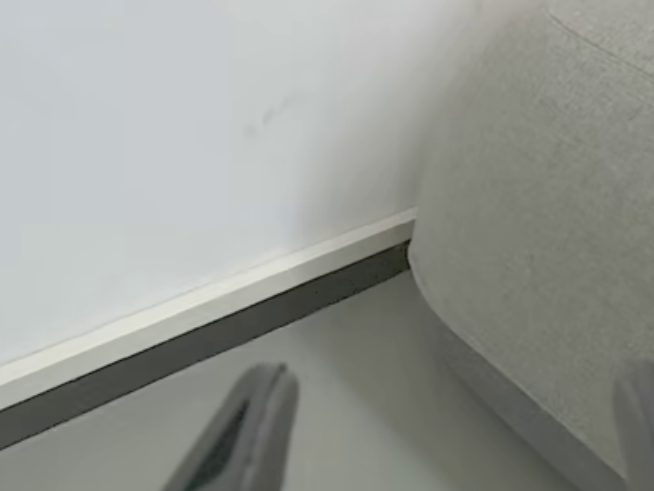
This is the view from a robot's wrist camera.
Question: How distant is the surface at (517, 341) from the surface at (41, 222), in inches?
Answer: 12

Question: Tell me how far into the scene the surface at (517, 341) sits, measured from the camera. Use inches.
Answer: 20

Question: Relative to the camera, is the surface at (523, 204) farther off than the surface at (377, 457)?
Answer: No.

Question: Which object lies further away from the lens, the surface at (424, 145) or the surface at (345, 444)?
Answer: surface at (424, 145)

Question: Could you estimate how far the surface at (41, 222) is from the camera, in inches?
Answer: 20

Question: Estimate, in the real 3D scene, the distance from the surface at (377, 457) to the surface at (345, 444). Use inches.
Answer: 1

